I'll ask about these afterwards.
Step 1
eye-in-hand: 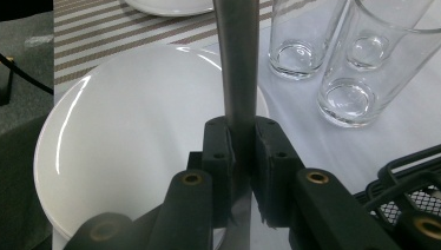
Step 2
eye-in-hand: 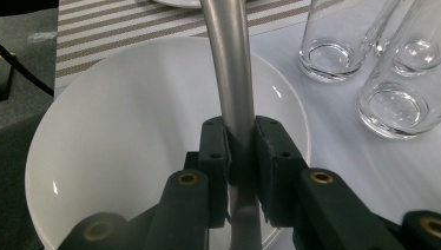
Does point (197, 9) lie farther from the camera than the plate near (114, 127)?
Yes.
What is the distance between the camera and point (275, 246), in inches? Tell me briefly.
Estimated at 6.4 inches.
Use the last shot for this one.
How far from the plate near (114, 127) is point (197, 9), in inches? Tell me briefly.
About 7.2 inches, straight-line.
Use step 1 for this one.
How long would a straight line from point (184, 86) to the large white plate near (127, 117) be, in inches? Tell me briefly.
2.5 inches
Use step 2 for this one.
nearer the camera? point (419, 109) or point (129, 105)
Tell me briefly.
It's point (419, 109).
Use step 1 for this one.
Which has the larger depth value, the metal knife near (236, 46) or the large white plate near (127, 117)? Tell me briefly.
The large white plate sits farther back.
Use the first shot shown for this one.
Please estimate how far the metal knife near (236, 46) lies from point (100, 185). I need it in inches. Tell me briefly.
~7.3 inches
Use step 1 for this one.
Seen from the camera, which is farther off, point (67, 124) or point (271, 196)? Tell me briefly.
Point (67, 124) is the farther one.
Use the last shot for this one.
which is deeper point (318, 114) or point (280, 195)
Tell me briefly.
Farther: point (318, 114)
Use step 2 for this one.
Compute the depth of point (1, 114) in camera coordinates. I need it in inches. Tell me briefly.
Approximately 43.4 inches.
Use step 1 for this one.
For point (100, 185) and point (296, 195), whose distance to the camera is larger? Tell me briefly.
Point (100, 185) sits farther back.
